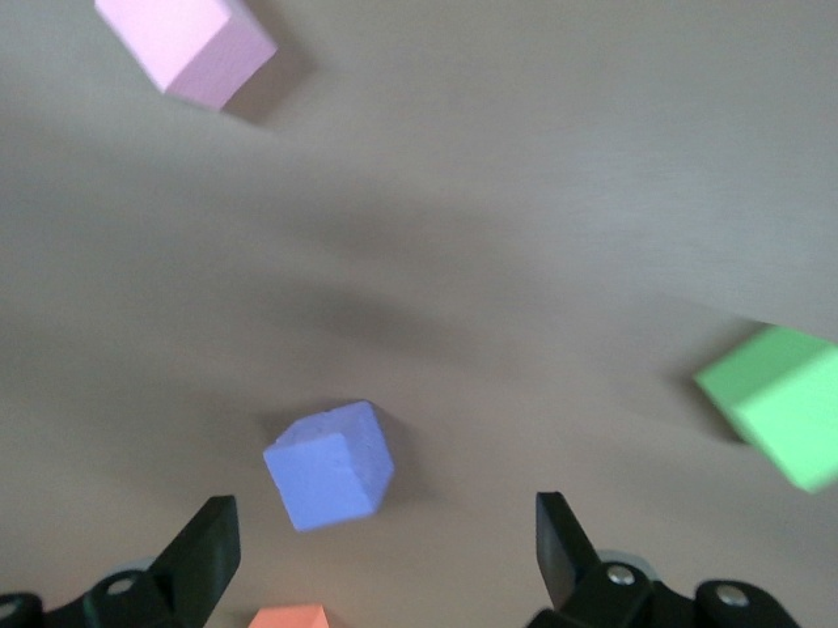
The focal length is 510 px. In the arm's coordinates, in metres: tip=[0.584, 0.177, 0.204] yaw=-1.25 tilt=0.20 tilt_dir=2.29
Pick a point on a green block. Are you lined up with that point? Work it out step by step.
Green block: pixel (775, 403)
Going straight down, the gripper lands at: (455, 347)
Gap right in the picture ~ 0.181 m
Gap up in the picture ~ -0.012 m
Picture right, in the arm's axes = (cos(yaw), sin(yaw)) = (cos(-1.25), sin(-1.25)) = (0.315, -0.949)
Picture up, in the arm's axes = (-sin(yaw), cos(yaw)) = (0.949, 0.315)
Move = gap right * picture right + gap up * picture up = 0.181 * (0.315, -0.949) + (-0.012) * (0.949, 0.315) = (0.046, -0.176) m
New position = tip + move = (0.584, 0.177) + (0.046, -0.176) = (0.630, 0.001) m
Distance to move = sqrt(0.046**2 + (-0.176)**2) = 0.182 m
Lined up (within 0.02 m)? 0.182 >= 0.02, so no
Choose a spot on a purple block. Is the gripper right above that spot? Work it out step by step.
Purple block: pixel (330, 466)
Going straight down, the gripper lands at: (455, 347)
Gap right in the picture ~ -0.073 m
Gap up in the picture ~ -0.063 m
Picture right, in the arm's axes = (cos(yaw), sin(yaw)) = (cos(-1.25), sin(-1.25)) = (0.315, -0.949)
Picture up, in the arm's axes = (-sin(yaw), cos(yaw)) = (0.949, 0.315)
Move = gap right * picture right + gap up * picture up = -0.073 * (0.315, -0.949) + (-0.063) * (0.949, 0.315) = (-0.083, 0.049) m
New position = tip + move = (0.584, 0.177) + (-0.083, 0.049) = (0.501, 0.226) m
Distance to move = sqrt((-0.083)**2 + 0.049**2) = 0.096 m
Lined up (within 0.02 m)? 0.096 >= 0.02, so no
